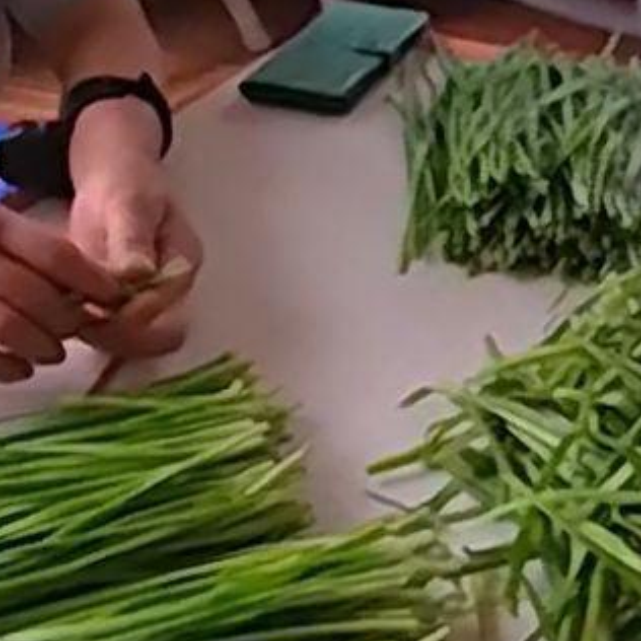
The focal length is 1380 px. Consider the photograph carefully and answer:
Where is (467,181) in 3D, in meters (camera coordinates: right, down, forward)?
(0.081, -0.076, 0.760)

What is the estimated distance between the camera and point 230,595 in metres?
0.498

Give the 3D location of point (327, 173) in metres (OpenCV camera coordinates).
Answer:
(0.004, -0.091, 0.854)

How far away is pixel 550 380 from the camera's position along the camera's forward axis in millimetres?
610

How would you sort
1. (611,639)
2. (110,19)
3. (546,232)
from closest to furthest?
1. (611,639)
2. (546,232)
3. (110,19)

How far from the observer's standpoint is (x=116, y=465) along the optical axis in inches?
21.85

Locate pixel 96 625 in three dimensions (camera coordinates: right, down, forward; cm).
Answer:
(-7.9, 10.7, 48.7)

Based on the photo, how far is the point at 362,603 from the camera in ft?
1.635

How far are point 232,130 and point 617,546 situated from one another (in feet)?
1.553

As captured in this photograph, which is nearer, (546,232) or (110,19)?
(546,232)

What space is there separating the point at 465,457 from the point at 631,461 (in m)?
0.088

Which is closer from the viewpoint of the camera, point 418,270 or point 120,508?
point 120,508

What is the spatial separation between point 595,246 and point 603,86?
190mm

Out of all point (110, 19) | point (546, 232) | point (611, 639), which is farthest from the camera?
point (110, 19)

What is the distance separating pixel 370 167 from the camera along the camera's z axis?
850mm

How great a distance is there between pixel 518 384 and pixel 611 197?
0.170 m

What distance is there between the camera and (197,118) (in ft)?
3.032

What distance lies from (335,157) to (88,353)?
26.6cm

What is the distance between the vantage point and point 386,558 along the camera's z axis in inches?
20.07

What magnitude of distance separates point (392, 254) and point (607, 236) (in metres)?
0.117

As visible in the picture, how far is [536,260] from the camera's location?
0.740 meters

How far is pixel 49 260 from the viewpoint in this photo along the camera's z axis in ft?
2.029
